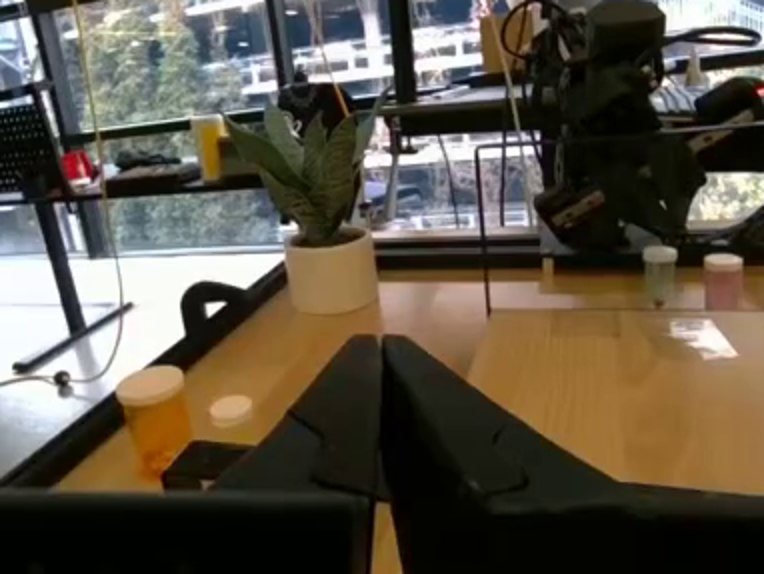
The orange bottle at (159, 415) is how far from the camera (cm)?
Around 43.3 centimetres
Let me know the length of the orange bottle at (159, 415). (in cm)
Around 6.7 centimetres
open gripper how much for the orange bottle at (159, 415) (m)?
Around 0.041 metres
